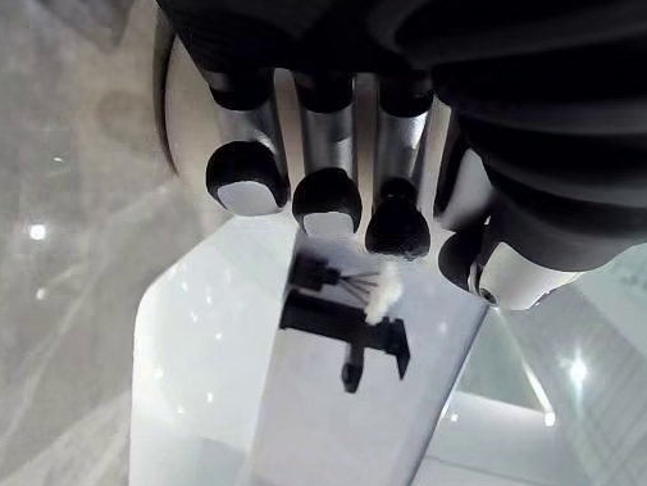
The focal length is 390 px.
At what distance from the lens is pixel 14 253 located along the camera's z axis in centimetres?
7.5

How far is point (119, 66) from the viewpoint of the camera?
92 mm

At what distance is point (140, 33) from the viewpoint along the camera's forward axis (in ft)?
0.316

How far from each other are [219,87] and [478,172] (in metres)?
0.063

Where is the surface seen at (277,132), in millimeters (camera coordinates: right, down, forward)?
(-12, -29, 108)

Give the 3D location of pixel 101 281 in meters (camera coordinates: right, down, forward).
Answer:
(-0.055, 0.010, 0.104)

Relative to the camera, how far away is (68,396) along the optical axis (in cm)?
10.2

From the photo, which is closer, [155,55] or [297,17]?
[297,17]

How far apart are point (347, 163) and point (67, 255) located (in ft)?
0.238

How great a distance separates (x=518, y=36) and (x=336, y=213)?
0.065 metres

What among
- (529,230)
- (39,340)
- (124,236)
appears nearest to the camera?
(529,230)

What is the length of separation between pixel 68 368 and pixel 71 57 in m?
0.070

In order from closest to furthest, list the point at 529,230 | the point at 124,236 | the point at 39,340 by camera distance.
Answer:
the point at 529,230 → the point at 39,340 → the point at 124,236

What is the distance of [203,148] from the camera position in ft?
0.427

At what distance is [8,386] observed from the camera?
0.081 m

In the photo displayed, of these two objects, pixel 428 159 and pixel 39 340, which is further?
pixel 428 159

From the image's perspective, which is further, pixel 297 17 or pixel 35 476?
pixel 35 476

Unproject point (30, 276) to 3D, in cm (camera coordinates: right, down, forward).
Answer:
(-5.6, 0.7, 8.0)

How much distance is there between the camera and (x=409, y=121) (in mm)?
108

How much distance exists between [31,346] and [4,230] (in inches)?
1.07

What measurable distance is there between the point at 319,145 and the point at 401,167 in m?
0.027

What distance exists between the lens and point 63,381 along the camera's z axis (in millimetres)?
98

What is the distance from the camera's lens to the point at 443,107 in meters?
0.111
